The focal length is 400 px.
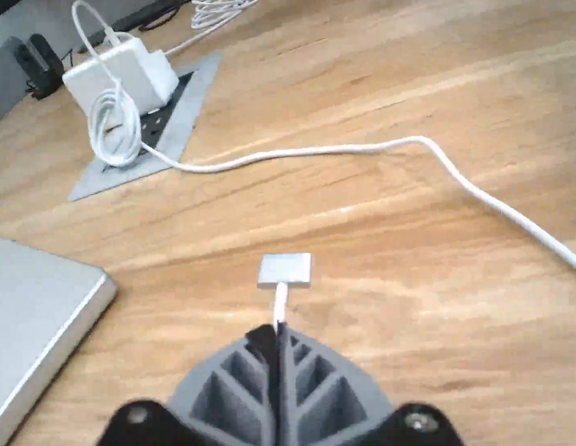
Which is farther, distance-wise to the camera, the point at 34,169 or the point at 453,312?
the point at 34,169

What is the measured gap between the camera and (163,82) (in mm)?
424

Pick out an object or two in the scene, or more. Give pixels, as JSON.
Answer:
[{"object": "thin white charging cable", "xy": [554, 243]}]

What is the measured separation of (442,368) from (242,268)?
0.107 metres

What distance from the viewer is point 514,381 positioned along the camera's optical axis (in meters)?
0.120

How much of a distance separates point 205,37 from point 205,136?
340mm

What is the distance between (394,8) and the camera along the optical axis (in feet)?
1.278

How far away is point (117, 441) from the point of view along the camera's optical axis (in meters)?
0.067

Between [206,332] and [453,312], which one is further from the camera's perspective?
[206,332]

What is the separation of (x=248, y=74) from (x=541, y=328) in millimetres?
353

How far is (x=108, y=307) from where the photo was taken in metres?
0.218

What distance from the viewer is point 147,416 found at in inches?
2.95

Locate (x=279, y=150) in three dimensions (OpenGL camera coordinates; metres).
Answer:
(-0.005, 0.049, -0.265)

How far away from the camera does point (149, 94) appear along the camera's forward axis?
40.5 cm

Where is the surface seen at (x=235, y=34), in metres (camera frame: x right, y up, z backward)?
(-0.070, 0.258, -0.529)

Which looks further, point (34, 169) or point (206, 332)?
point (34, 169)

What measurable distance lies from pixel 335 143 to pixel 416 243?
10.1 cm

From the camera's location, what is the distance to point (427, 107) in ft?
0.798
